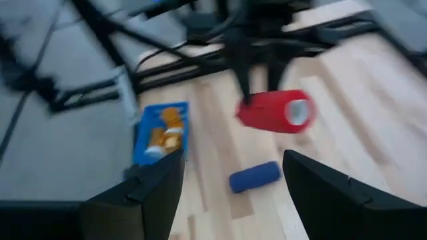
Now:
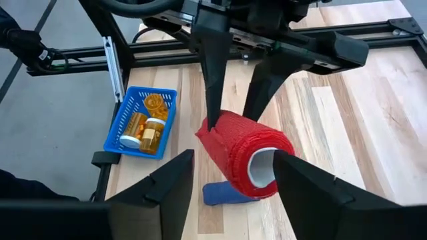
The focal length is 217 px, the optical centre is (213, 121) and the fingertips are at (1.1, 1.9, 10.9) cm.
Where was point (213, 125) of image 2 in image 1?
[248, 104]
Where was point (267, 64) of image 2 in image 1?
[275, 55]
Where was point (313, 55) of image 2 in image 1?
[305, 44]
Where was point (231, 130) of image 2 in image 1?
[265, 99]
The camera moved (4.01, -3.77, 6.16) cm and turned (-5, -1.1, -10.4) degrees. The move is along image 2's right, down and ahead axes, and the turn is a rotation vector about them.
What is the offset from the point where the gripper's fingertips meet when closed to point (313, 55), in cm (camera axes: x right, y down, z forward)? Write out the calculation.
Same point in image 1: (305, 44)
Lens distortion: small, but the parallax is too slight for a reliable depth
Depth ≈ 16.7 cm
Right of the camera = (x - centre x) × depth / focal length = (313 - 213) × 16.7 / 217 = 7.7 cm
Down from the camera = (y - centre y) × depth / focal length = (55 - 121) × 16.7 / 217 = -5.1 cm
Offset = (right, down, depth) - fingertips = (7.7, -5.1, 16.7) - (1.1, 1.9, 10.9) = (6.6, -7.0, 5.8) cm
Would closing now pinch that exact spot? no
